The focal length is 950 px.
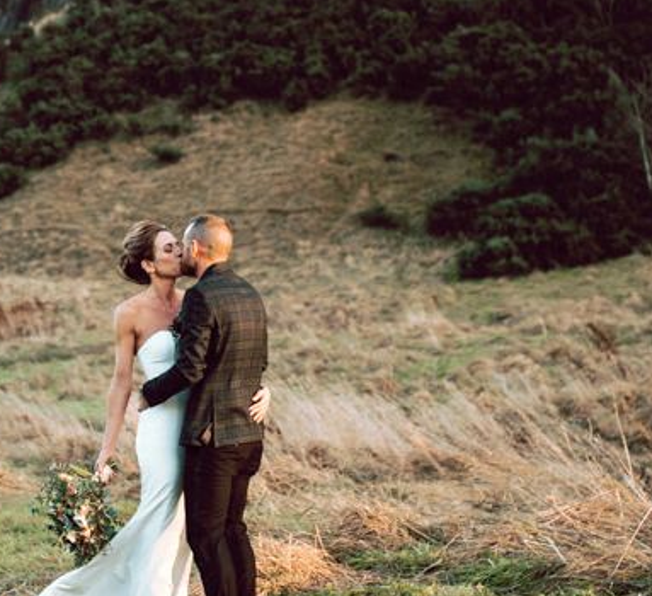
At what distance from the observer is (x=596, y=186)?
84.1ft

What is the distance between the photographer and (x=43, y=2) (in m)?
65.2

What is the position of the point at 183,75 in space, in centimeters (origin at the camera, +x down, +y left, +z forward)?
(-866, 556, 3692)

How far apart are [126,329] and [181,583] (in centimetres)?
133

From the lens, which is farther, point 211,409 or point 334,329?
point 334,329

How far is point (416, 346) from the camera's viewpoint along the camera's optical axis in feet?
55.0

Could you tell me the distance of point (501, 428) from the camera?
10.1 metres

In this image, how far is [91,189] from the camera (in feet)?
108

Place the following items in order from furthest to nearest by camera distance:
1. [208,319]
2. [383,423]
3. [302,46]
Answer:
[302,46]
[383,423]
[208,319]

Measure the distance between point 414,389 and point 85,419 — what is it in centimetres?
445

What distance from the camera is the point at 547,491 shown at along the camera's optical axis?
765cm

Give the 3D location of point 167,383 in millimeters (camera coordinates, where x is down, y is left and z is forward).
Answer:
(405, 754, 4654)

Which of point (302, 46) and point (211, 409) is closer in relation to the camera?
point (211, 409)

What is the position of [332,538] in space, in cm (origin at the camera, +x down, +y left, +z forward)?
(178, -6, 725)

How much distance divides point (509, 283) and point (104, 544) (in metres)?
18.2

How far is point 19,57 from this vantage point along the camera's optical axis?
41.2m

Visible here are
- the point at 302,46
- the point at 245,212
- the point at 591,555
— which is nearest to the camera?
the point at 591,555

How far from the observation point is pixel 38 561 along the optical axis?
7405 millimetres

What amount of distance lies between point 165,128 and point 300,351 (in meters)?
19.8

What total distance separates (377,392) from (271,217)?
56.4ft

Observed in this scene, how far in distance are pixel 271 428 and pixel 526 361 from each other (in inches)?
166

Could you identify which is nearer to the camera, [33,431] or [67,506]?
[67,506]

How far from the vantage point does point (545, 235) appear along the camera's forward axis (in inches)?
940
